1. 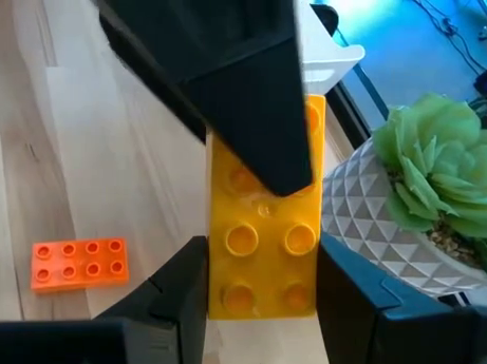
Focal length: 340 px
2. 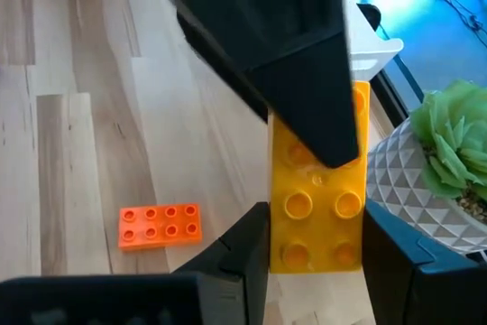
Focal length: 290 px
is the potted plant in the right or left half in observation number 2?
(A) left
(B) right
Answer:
(B) right
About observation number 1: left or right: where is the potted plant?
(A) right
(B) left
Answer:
(A) right
